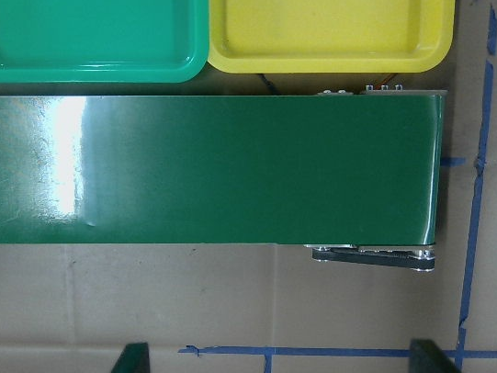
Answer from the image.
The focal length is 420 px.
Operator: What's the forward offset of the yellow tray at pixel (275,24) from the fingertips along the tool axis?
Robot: approx. 12.8 in
